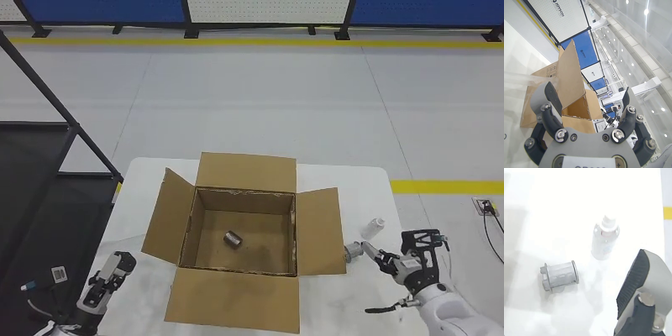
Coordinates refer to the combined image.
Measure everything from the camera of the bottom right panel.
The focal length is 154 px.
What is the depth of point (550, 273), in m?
0.270
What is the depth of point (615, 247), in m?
0.310
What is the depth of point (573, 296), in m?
0.291
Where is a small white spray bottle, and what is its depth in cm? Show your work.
Pixel: (604, 239)
Opposite edges: (592, 233), (615, 241)
Size in the image = sqrt((615 - 592)^2 + (241 - 233)^2) = 24 px
Real size ≈ 3.6 cm
Depth = focal length * real size / size in the image = 154 * 3.6 / 24 = 23.1 cm
